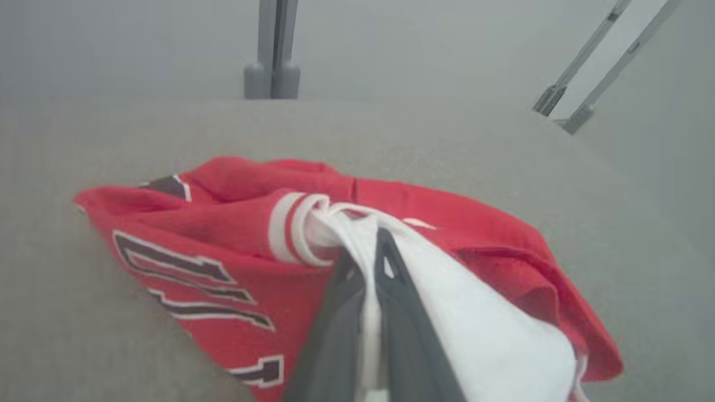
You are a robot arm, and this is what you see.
Report the depth value at pixel (x=230, y=395). Report lengths in cm. Use a full sentence.
Answer: Seen from the camera, pixel (x=230, y=395) lies at a depth of 14.7 cm.
Please tell me the depth of pixel (x=94, y=157) as seen from the camera. Report lengths in cm. Use a full sentence.
Answer: Relative to the camera, pixel (x=94, y=157) sits at a depth of 21.8 cm.
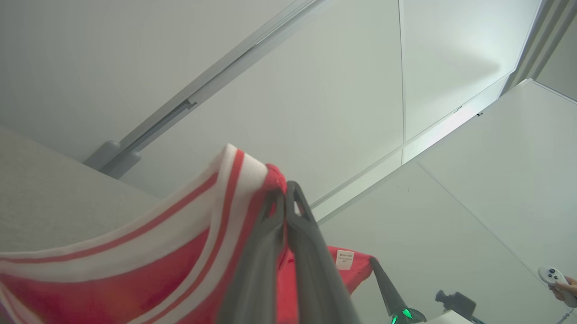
Report the depth value at pixel (x=153, y=74). Report lengths in cm. Use a full sentence.
Answer: Seen from the camera, pixel (x=153, y=74) lies at a depth of 58.3 cm.
Please tell me the depth of pixel (x=246, y=60) as seen from the camera. Report lengths in cm. Use a full sentence.
Answer: Relative to the camera, pixel (x=246, y=60) sits at a depth of 65.5 cm.
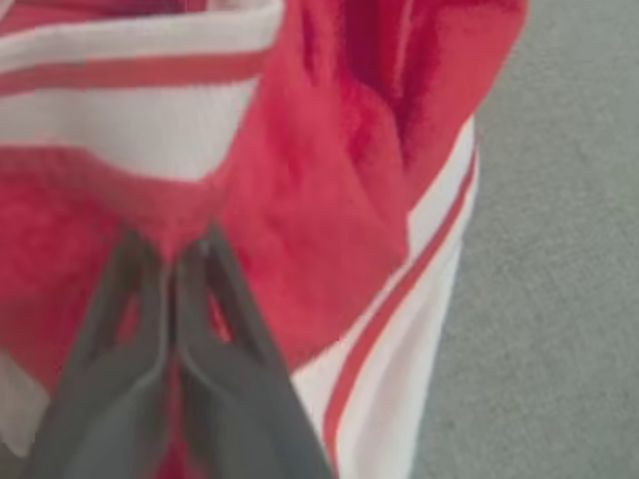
Report the depth value at pixel (x=593, y=200). Report lengths in cm. Use a full sentence.
Answer: Seen from the camera, pixel (x=593, y=200) lies at a depth of 26.6 cm.
Please tell me the depth of pixel (x=622, y=127) as seen from the camera. Report lengths in cm. Use a full sentence.
Answer: Relative to the camera, pixel (x=622, y=127) sits at a depth of 29.7 cm.
